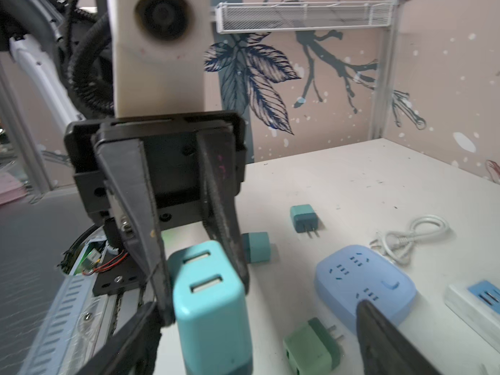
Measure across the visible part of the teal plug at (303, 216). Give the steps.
Real span: about 4.6 cm
Endpoints: (302, 205), (306, 231)
Apparent span = sqrt((306 - 302)^2 + (231 - 205)^2) = 26 px
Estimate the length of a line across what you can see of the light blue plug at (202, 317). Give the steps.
Real span: about 2.4 cm
Endpoints: (177, 321), (247, 312)
Apparent span = sqrt((247 - 177)^2 + (321 - 312)^2) = 71 px
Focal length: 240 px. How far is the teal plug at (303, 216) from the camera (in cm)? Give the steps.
Depth = focal length * real span / apparent span = 240 * 4.6 / 26 = 42.5 cm
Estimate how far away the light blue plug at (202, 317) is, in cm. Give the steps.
Depth = focal length * real span / apparent span = 240 * 2.4 / 71 = 8.1 cm
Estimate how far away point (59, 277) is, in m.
0.372
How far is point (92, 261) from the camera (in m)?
0.393
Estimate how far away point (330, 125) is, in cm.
83.3
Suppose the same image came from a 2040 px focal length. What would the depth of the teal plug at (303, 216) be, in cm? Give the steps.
Depth = focal length * real span / apparent span = 2040 * 4.6 / 26 = 360.9 cm
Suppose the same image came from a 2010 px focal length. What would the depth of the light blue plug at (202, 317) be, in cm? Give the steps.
Depth = focal length * real span / apparent span = 2010 * 2.4 / 71 = 67.9 cm
